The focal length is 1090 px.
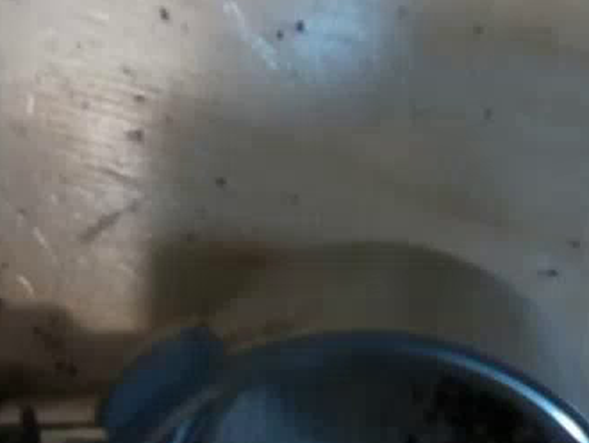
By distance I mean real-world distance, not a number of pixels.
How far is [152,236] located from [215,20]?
2.9cm

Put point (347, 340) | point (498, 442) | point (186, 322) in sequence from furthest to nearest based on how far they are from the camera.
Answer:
1. point (186, 322)
2. point (498, 442)
3. point (347, 340)

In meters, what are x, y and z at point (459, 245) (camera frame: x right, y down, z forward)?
(0.021, 0.003, 0.135)

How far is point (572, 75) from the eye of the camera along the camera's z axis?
127 millimetres

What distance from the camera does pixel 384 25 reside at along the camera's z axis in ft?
0.422

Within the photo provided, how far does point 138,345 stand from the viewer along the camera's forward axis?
0.483 feet

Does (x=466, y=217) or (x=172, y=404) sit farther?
(x=466, y=217)

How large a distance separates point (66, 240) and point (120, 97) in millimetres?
21

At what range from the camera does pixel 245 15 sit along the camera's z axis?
0.430ft

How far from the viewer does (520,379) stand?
102 millimetres

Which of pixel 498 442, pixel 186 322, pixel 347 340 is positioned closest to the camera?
pixel 347 340

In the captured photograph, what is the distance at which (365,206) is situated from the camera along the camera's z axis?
5.35 inches

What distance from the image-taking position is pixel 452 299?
4.75 inches

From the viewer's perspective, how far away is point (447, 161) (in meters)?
0.132

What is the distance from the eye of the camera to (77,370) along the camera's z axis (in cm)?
15.0

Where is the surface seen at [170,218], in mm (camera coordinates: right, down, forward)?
(-16, 0, 141)

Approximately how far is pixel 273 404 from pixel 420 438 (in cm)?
1.7

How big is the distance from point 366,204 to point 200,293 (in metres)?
0.025

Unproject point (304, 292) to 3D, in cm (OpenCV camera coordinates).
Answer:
(0.1, 0.8, 12.0)

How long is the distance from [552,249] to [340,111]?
3.1cm

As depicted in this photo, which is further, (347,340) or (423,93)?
(423,93)

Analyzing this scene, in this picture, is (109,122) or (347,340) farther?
(109,122)

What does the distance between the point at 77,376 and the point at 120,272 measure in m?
0.017
